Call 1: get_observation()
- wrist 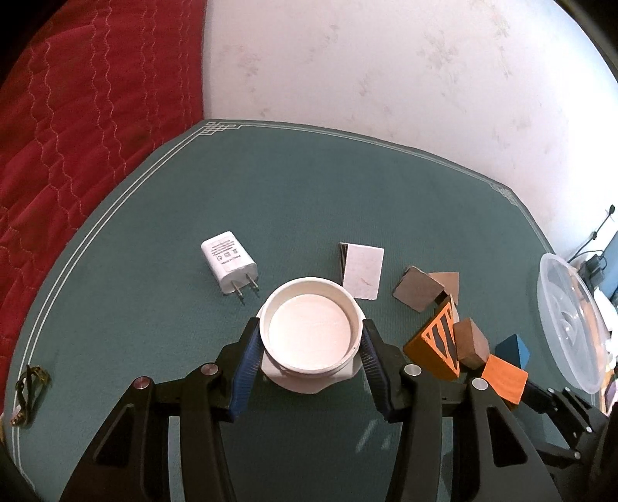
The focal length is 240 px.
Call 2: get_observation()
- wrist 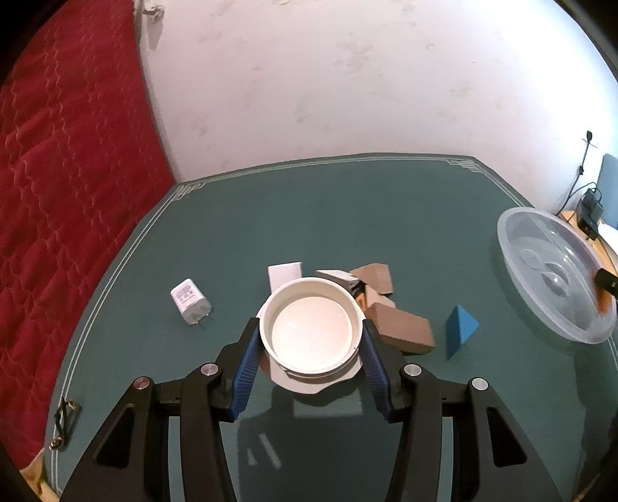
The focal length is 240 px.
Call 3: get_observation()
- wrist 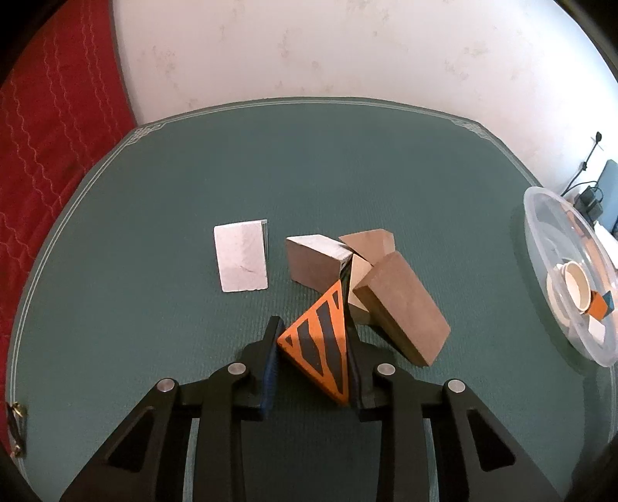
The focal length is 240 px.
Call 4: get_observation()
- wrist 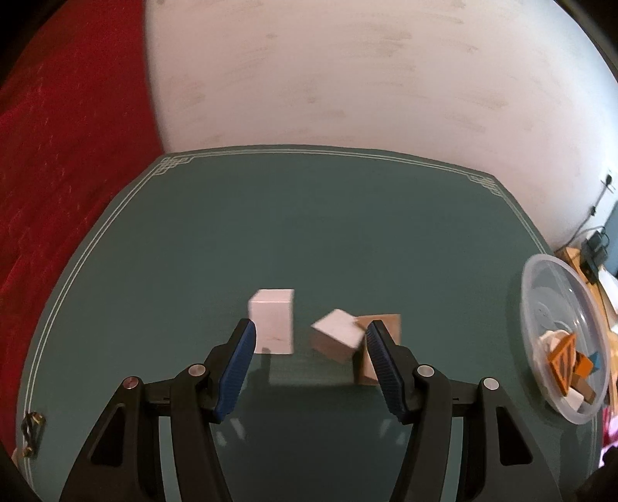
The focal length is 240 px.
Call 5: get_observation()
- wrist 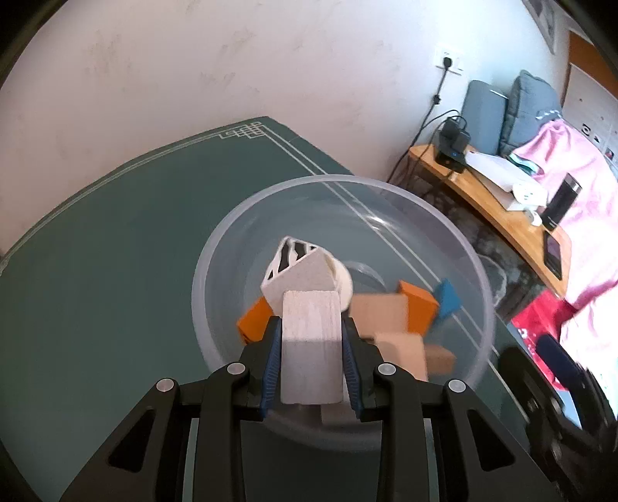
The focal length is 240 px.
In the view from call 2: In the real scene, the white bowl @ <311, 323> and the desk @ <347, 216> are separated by 22.2 cm, point to point.
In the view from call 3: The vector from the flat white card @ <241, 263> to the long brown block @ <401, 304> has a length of 9.3 cm.
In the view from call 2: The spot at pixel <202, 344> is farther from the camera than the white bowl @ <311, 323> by 7.9 cm.
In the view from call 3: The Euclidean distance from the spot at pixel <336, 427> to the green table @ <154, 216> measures 22.1 cm.
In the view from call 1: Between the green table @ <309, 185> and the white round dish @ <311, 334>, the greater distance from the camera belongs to the green table.
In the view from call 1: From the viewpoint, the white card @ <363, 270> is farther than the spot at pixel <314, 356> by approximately 7.4 cm.
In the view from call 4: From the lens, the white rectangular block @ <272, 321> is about 16.4 cm away.
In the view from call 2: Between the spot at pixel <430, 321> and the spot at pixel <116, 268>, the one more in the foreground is the spot at pixel <430, 321>.
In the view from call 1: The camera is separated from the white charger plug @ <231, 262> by 16.4 cm.
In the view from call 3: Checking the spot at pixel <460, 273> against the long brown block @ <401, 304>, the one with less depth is the long brown block @ <401, 304>.
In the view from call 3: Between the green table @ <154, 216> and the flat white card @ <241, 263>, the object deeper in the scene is the green table.
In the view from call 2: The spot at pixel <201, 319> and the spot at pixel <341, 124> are 47.6 cm apart.
